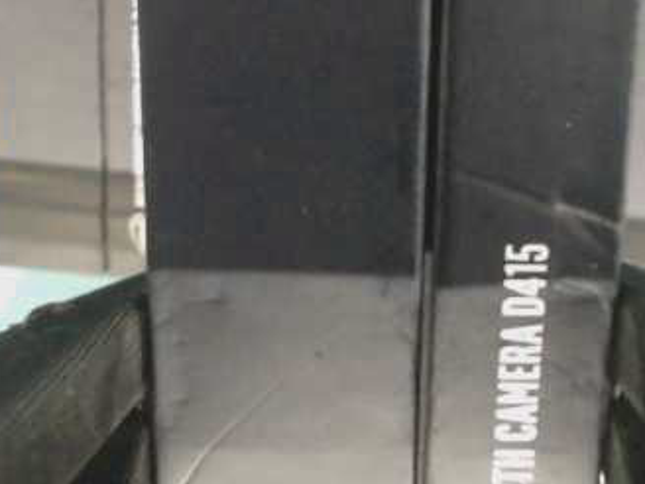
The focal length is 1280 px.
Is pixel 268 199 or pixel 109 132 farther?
pixel 109 132

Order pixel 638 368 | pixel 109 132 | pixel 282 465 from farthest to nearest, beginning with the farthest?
pixel 109 132 → pixel 282 465 → pixel 638 368

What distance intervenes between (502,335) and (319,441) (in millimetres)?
25

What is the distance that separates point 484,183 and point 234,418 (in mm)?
40

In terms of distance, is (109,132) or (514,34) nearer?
(514,34)

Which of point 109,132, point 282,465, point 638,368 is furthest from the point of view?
point 109,132

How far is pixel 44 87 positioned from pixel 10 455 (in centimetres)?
24.6

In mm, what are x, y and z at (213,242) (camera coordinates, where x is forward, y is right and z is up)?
(139, -12, 0)

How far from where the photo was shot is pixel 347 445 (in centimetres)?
14.9

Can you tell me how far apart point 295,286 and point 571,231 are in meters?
0.031

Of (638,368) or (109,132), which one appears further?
(109,132)

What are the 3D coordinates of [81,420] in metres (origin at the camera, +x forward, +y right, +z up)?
(0.118, -0.022, -0.016)

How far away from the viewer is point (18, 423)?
4.06 inches

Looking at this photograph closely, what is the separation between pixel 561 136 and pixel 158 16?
4.4 cm

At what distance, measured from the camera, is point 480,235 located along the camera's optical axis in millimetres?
139

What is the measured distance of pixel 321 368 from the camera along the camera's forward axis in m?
0.145

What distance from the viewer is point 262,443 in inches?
5.87

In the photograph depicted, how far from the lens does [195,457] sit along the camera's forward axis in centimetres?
15.0

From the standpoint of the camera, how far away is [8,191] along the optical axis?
0.347 m

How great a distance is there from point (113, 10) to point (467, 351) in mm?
207

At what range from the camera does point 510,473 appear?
150 millimetres

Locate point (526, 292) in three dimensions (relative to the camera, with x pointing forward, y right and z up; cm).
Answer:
(14.2, 2.3, -0.6)

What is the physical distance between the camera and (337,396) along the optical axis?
5.77 inches
